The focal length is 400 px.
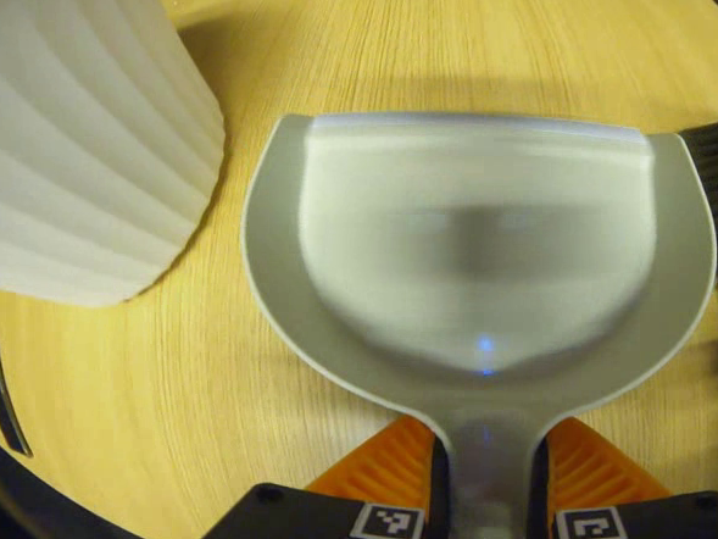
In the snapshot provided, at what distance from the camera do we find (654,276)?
5.21 inches

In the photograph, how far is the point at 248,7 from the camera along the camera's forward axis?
10.14 inches

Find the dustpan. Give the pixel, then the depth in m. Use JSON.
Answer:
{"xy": [478, 244], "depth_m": 0.160}

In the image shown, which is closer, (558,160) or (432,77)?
(558,160)

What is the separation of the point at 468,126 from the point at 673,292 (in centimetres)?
12.3

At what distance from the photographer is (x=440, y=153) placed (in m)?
0.17

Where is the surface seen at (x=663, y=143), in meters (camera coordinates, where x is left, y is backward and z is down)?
(-0.140, -0.133, -0.069)

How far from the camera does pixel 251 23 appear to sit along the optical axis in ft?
0.82

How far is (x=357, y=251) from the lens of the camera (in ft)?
0.56

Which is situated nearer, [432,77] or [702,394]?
[702,394]

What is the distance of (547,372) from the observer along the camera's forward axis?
134 millimetres

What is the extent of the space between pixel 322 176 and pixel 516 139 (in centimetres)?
9.1

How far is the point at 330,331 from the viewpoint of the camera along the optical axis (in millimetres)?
154

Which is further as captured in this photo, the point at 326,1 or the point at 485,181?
the point at 326,1

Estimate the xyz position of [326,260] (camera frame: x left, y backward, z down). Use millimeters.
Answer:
(15, -170, -4)

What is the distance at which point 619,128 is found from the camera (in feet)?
0.47

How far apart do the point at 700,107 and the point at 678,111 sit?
2.6 cm

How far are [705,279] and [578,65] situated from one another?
7.50 inches
